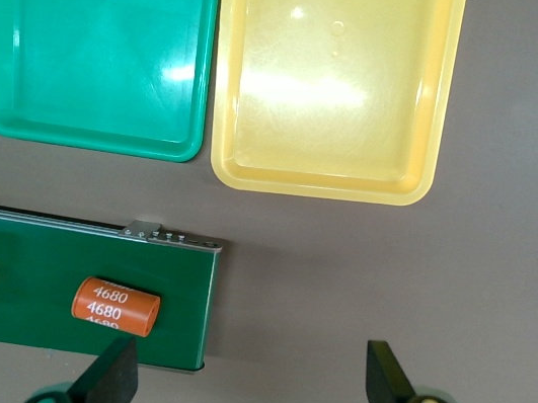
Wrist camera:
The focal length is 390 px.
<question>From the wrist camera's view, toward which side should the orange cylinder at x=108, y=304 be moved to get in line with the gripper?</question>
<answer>right</answer>
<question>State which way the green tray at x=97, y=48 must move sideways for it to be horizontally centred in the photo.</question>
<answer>right</answer>
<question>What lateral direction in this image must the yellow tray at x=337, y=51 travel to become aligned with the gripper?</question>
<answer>left</answer>
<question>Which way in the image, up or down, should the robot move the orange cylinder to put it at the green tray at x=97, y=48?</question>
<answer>up</answer>
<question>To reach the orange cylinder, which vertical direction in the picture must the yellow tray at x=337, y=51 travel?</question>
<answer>down</answer>
